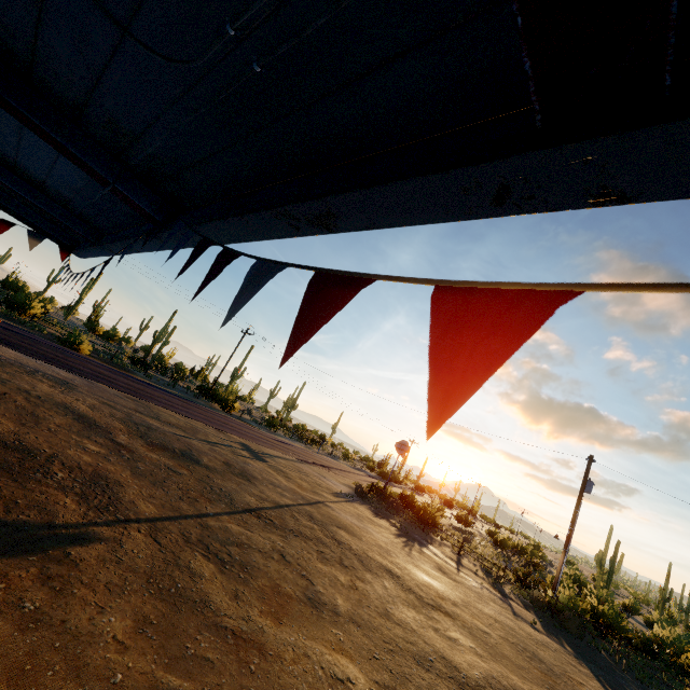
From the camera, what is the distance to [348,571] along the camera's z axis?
9.20m

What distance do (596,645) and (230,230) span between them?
72.0 ft

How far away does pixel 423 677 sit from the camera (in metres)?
6.12

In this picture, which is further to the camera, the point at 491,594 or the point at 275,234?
the point at 491,594

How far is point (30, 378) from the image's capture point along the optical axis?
11.0m

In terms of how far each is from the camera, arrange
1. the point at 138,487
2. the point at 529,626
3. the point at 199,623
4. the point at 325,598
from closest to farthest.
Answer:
the point at 199,623, the point at 325,598, the point at 138,487, the point at 529,626

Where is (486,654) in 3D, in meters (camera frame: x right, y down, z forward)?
(3.46, 7.57, 8.43)

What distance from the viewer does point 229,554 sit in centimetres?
699

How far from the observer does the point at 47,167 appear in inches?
164

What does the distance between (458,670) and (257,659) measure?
4798 mm

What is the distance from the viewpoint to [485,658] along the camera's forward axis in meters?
8.22

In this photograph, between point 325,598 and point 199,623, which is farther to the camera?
point 325,598

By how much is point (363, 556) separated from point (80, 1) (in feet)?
41.0

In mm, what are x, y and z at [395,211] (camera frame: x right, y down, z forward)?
(222, -591, 1530)

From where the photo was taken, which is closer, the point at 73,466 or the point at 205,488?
the point at 73,466

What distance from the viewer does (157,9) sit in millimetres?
1529

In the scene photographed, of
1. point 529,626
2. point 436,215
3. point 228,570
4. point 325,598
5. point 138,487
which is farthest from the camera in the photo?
point 529,626

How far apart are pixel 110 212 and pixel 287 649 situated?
22.0 feet

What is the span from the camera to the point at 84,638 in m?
3.70

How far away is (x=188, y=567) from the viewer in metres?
5.86

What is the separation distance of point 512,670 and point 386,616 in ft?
11.8

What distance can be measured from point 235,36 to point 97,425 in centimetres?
1186

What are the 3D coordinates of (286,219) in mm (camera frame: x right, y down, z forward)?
(-346, -739, 2029)
